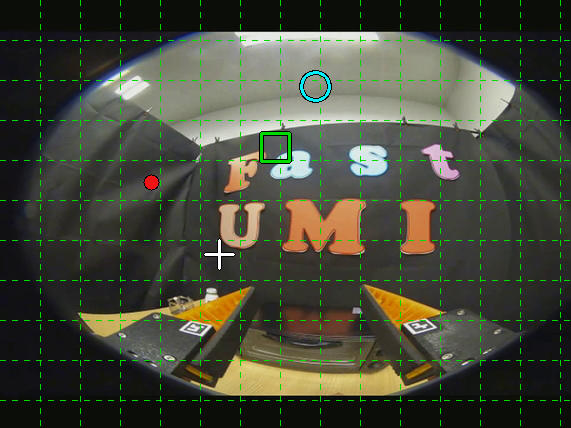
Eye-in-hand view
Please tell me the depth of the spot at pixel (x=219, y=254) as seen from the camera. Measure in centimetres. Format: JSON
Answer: {"value_cm": 102.2}
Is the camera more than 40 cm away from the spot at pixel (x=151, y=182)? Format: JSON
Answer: {"value": true}
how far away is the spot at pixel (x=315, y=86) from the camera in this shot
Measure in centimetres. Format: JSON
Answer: {"value_cm": 161.7}
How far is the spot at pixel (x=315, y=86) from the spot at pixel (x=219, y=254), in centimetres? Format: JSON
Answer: {"value_cm": 200.7}
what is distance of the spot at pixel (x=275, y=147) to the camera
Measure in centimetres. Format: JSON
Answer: {"value_cm": 106.5}
